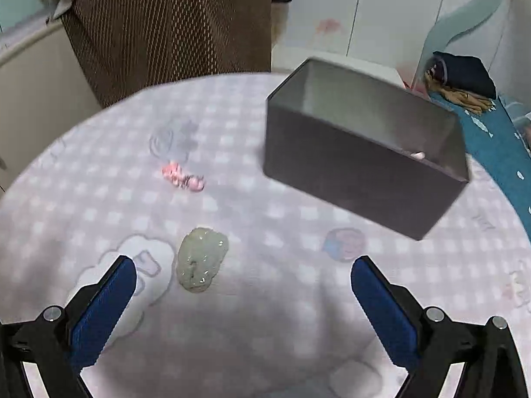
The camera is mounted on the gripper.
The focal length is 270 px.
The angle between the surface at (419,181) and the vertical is 0 degrees.
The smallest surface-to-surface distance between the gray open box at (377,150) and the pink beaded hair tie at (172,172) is 0.05 m.
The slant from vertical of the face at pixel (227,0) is 1 degree.
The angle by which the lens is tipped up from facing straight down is 37 degrees.
